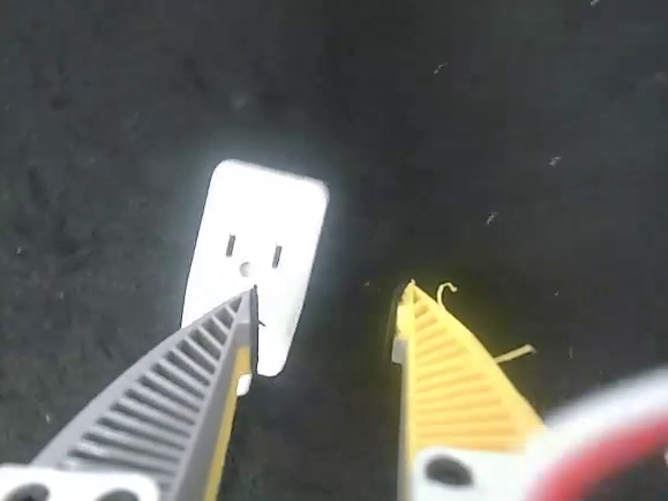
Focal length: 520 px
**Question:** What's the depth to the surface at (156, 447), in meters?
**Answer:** 0.081 m

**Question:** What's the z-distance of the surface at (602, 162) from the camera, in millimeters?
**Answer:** 157 mm

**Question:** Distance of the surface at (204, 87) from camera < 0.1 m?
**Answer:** No

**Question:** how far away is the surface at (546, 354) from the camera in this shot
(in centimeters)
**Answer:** 15.5 cm

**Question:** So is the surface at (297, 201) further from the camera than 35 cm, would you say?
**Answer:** No

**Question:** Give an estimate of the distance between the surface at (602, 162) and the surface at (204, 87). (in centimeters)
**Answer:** 12.2 cm

